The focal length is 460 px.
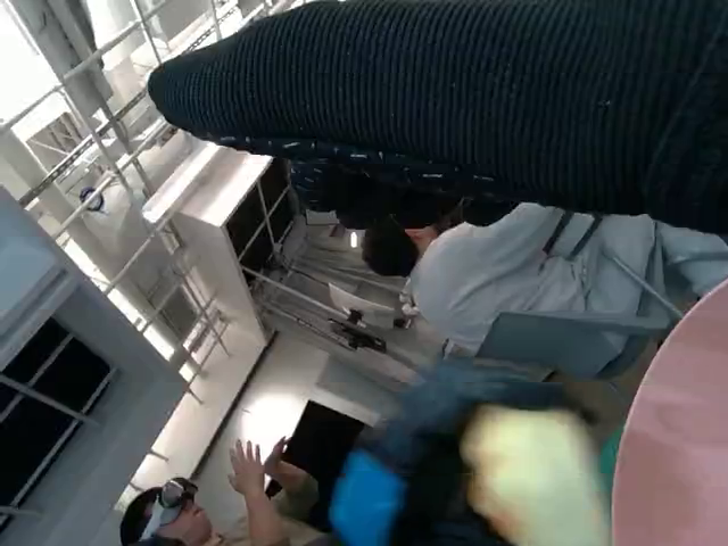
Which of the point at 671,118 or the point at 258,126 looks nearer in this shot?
the point at 671,118

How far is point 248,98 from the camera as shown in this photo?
0.271 ft

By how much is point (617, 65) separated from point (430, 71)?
26mm

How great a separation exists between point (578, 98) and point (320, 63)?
0.134 ft

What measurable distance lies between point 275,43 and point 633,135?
59 mm

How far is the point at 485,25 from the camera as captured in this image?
0.222ft

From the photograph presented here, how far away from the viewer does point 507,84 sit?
0.222ft

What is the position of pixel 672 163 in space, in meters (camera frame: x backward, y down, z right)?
(-0.061, -0.015, 0.042)

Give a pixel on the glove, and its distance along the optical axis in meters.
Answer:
[478, 104], 0.070 meters

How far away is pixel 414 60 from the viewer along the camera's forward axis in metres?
0.071

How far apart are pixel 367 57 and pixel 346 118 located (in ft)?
0.034

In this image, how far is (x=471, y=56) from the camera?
69 millimetres

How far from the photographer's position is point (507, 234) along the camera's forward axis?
38.71 inches

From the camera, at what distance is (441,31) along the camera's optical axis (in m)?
0.070

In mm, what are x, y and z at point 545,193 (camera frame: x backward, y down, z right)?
(-74, -12, 29)

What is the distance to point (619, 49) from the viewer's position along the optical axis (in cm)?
6.1

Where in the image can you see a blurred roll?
(535, 478)

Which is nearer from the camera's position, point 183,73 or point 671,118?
point 671,118
